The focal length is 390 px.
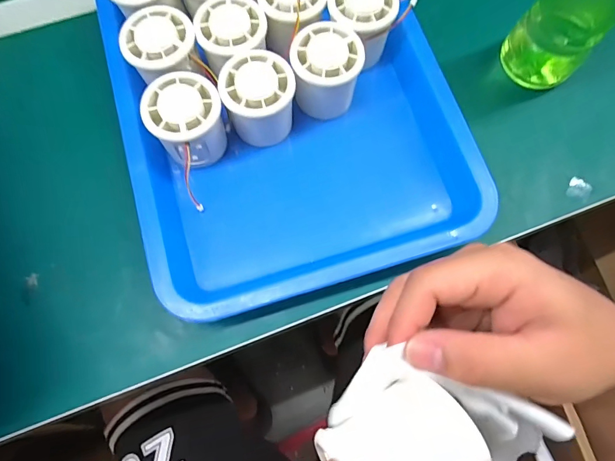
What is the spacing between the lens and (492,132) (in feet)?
1.141

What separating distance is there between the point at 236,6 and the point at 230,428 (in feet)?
1.596

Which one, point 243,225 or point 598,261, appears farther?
point 598,261

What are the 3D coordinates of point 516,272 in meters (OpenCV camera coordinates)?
(0.093, 0.019, 0.175)

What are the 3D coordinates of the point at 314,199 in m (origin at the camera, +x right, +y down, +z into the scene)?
(0.006, -0.028, 0.351)

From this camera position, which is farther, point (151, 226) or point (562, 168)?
point (562, 168)

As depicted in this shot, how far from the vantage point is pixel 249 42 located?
0.307 metres

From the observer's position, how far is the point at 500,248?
18.0 cm

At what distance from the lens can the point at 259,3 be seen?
317mm

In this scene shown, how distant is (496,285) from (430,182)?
17.0cm

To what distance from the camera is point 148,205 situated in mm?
294

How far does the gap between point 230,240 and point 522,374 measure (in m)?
0.233

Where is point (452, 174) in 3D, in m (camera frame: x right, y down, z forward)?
(0.118, -0.045, 0.317)

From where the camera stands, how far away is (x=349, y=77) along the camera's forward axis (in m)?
0.300

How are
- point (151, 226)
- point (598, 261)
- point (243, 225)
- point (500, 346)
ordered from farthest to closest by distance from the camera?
point (598, 261) → point (243, 225) → point (151, 226) → point (500, 346)

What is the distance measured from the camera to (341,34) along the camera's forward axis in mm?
307

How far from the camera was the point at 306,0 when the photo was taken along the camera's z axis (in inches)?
12.44

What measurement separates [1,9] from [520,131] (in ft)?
1.709

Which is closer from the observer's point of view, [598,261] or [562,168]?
[562,168]

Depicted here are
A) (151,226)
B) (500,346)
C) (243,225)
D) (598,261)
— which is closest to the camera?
(500,346)

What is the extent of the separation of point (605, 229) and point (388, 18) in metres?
0.654

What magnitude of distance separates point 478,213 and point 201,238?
218 mm

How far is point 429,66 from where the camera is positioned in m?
0.326
